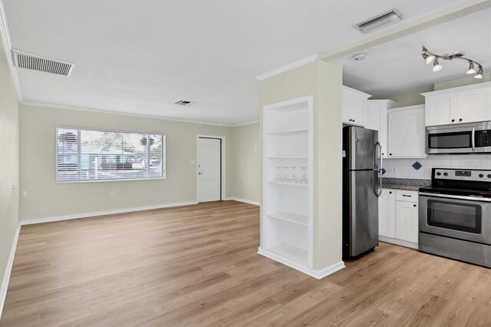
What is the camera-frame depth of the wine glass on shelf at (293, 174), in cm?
360.4
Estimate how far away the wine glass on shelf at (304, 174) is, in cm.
347.9
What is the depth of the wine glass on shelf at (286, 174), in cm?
367.9
